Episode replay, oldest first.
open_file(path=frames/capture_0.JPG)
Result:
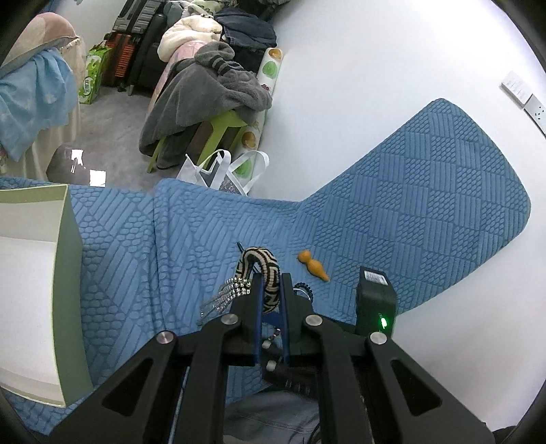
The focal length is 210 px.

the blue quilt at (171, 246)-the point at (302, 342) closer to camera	the point at (302, 342)
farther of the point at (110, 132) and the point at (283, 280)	the point at (110, 132)
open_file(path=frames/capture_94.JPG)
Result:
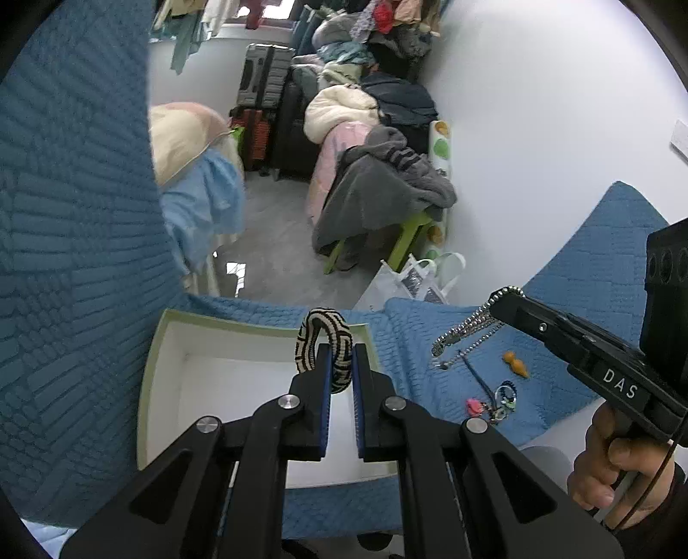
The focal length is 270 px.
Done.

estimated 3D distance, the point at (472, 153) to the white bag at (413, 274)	22 inches
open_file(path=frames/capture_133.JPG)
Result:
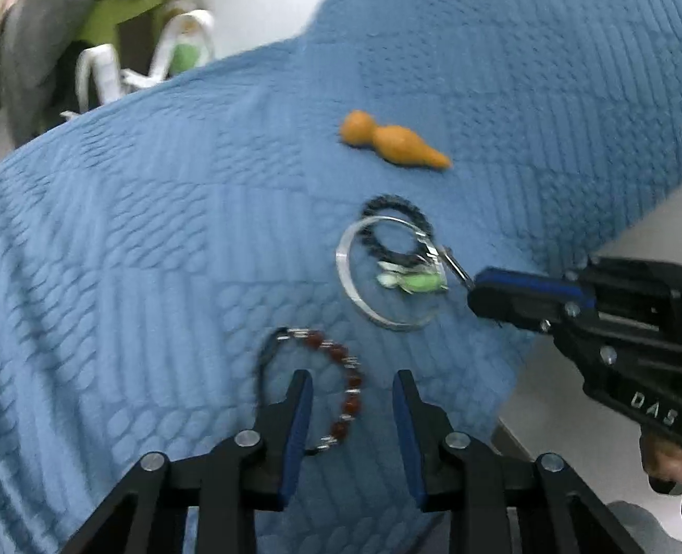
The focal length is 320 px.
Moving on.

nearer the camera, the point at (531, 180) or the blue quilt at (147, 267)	the blue quilt at (147, 267)
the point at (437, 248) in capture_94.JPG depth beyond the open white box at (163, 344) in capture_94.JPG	29 inches
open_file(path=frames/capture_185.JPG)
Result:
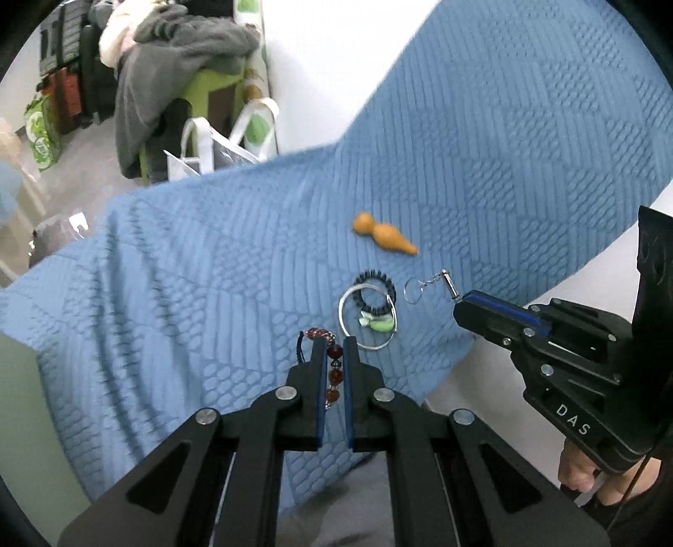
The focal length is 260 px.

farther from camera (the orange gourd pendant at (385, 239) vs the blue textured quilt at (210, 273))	the orange gourd pendant
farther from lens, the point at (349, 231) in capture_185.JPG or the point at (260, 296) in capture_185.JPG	the point at (349, 231) in capture_185.JPG
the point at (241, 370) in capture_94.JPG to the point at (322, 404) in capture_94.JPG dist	12 inches
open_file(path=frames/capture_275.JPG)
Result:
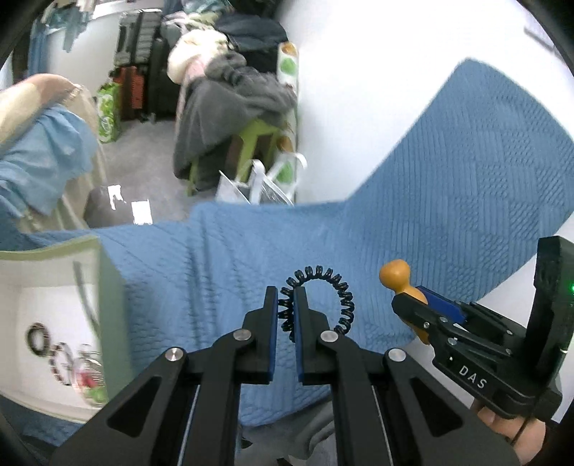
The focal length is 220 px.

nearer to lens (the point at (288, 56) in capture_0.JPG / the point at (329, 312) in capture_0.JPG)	the point at (329, 312) in capture_0.JPG
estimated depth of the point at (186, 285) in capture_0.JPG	10 inches
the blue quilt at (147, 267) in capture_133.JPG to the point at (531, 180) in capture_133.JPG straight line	10 inches
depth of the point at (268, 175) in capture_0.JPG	32 inches
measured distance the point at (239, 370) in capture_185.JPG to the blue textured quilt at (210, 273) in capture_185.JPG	4 inches
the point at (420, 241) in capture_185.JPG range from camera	12 inches
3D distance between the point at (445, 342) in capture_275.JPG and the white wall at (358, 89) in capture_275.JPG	27 inches
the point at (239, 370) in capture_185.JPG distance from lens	7 inches
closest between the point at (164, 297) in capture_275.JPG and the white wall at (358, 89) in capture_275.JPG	the point at (164, 297) in capture_275.JPG
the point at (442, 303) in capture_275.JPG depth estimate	6 inches
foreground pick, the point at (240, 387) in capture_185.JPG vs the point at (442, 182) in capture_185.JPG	the point at (240, 387) in capture_185.JPG
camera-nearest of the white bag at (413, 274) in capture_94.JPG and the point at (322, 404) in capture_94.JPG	the point at (322, 404) in capture_94.JPG
